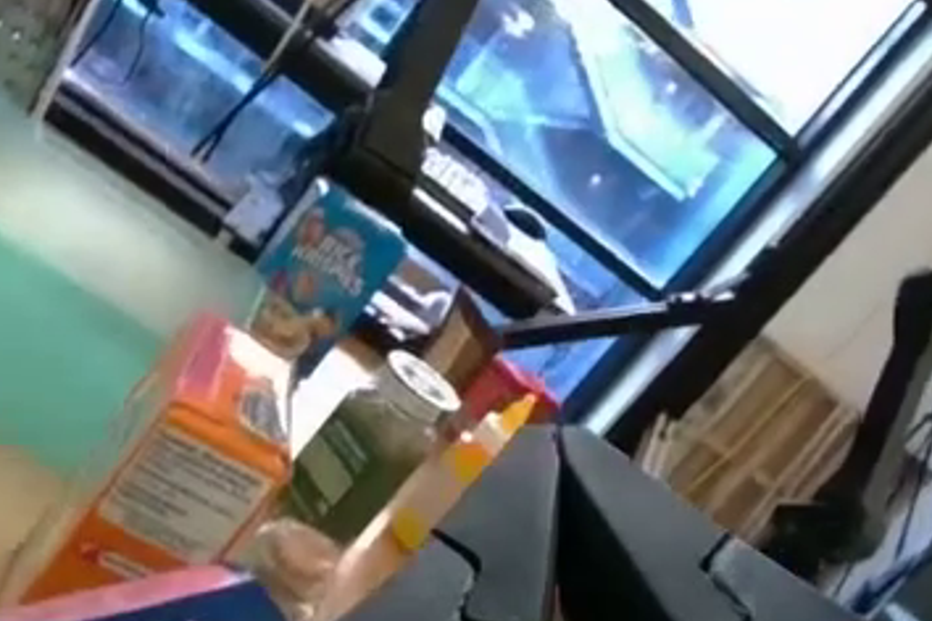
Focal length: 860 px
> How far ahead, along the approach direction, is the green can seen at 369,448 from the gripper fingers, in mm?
280 millimetres.
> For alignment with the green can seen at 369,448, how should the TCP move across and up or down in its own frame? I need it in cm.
Left 6.0 centimetres, down 15.1 centimetres.
